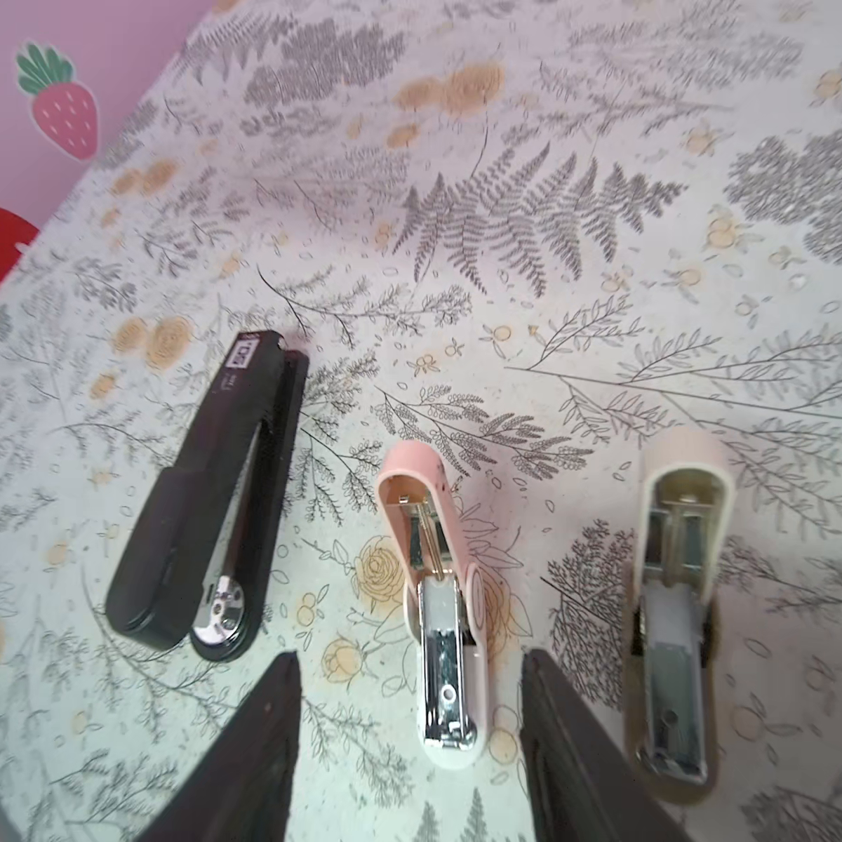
Q1. If the aim is to nudge the black stapler at pixel (x=213, y=502) so it ends up further from the opened pink stapler at pixel (x=439, y=619), should the gripper contact the black stapler at pixel (x=213, y=502) on its left or right side from the camera's perspective?
A1. Right

Q2. Measuring how far the opened pink stapler at pixel (x=439, y=619) is from the black stapler at pixel (x=213, y=502), with the tape's end hooked on the opened pink stapler at pixel (x=439, y=619), which way does the tape run across the photo: right or left?
A2. Left

